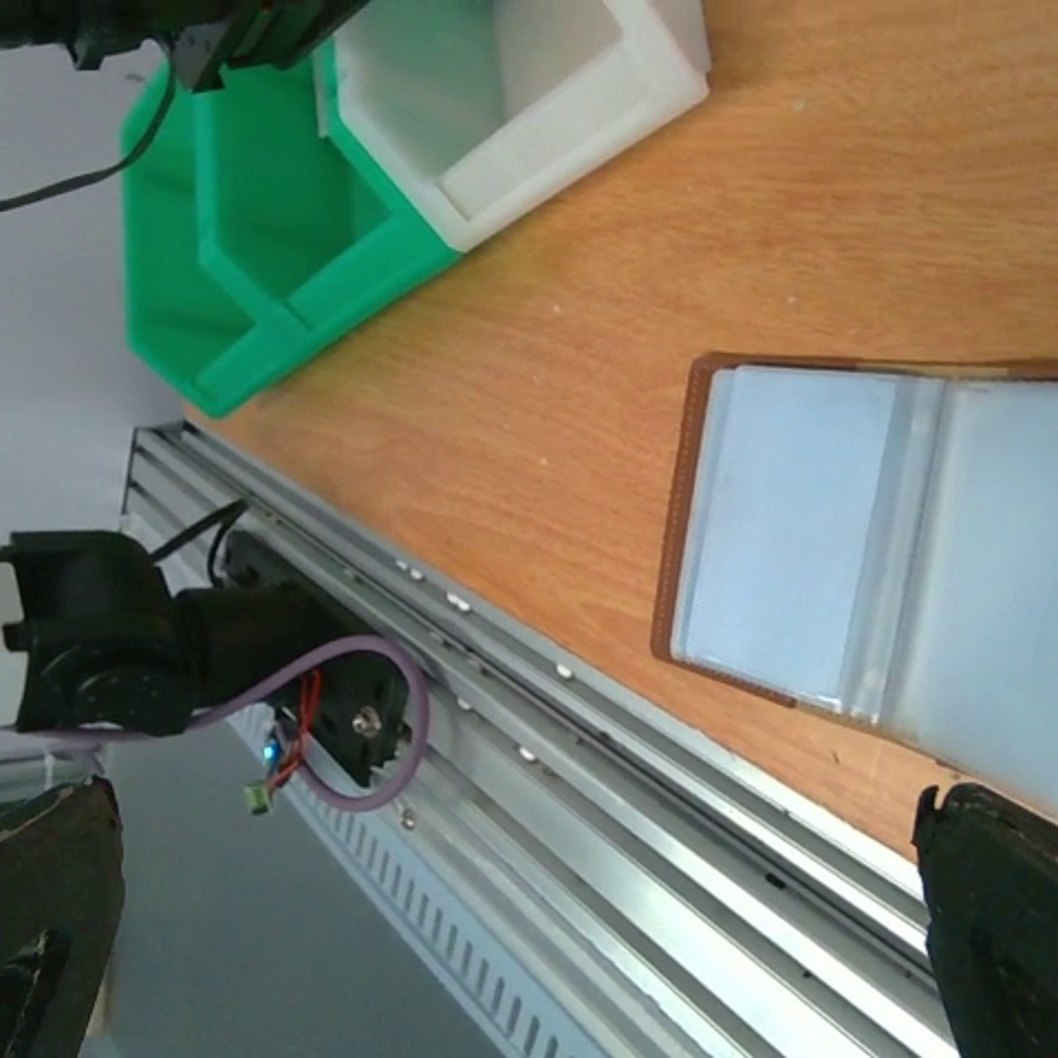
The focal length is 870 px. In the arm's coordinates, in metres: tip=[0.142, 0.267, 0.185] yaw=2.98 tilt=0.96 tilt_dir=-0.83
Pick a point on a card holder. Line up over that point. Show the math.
Card holder: at (907, 446)
Going straight down, the gripper lands at: (1019, 711)
Error right in the picture: about -0.029 m
Error up in the picture: about 0.066 m
Picture right, in the arm's axes = (cos(yaw), sin(yaw)) = (cos(2.98), sin(2.98)) = (-0.987, 0.161)
Picture up, in the arm's axes = (-sin(yaw), cos(yaw)) = (-0.161, -0.987)
Move = error right * picture right + error up * picture up = -0.029 * (-0.987, 0.161) + 0.066 * (-0.161, -0.987) = (0.018, -0.070) m
Goal = tip + move = (0.142, 0.267) + (0.018, -0.070) = (0.160, 0.197) m
Distance to move = sqrt(0.018^2 + (-0.070)^2) = 0.072 m
Lined up to begin with (within 0.02 m)? 0.072 >= 0.02, so no
